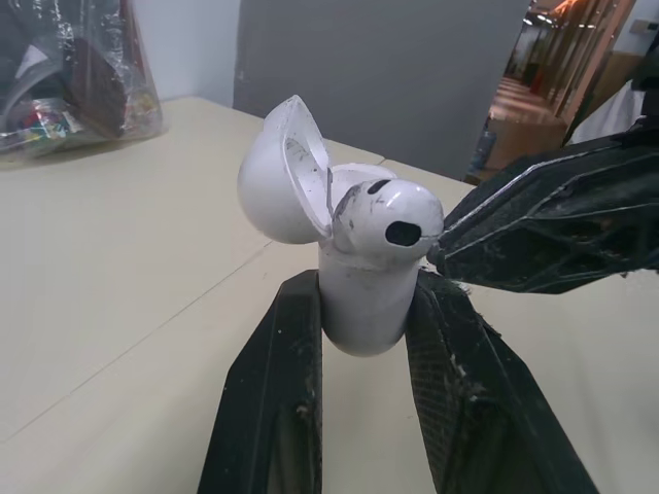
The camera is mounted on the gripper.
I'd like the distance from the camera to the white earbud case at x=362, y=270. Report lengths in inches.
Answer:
2.8
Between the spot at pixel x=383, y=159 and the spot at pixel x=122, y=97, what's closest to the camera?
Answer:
spot at pixel x=122, y=97
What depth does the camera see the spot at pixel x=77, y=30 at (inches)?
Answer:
17.4
